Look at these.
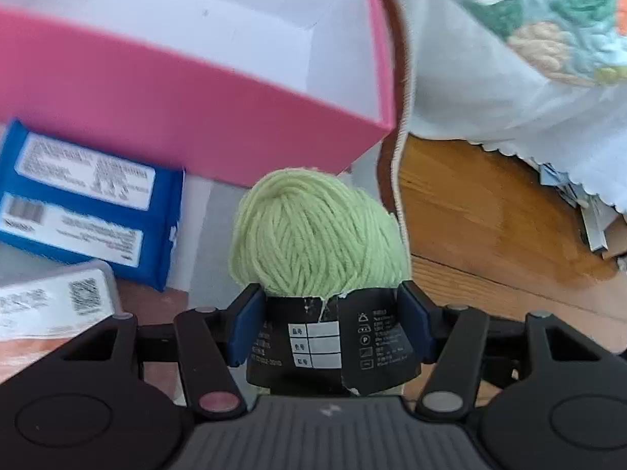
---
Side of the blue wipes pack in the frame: left.
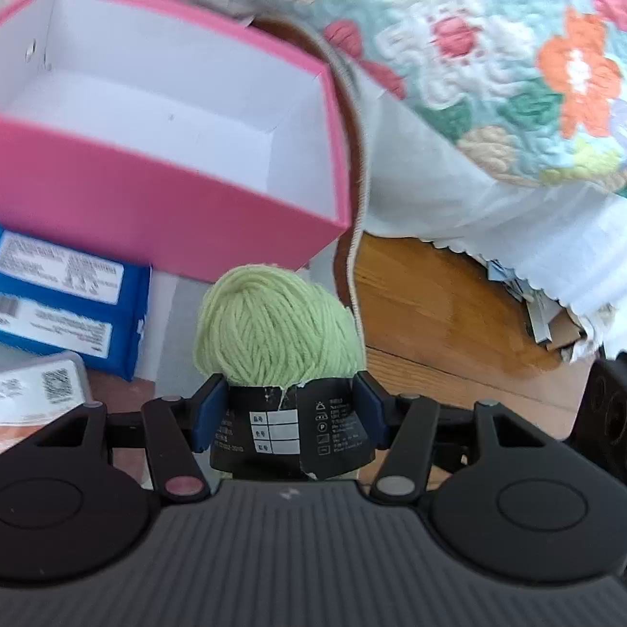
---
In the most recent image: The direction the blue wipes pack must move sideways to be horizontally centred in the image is right.
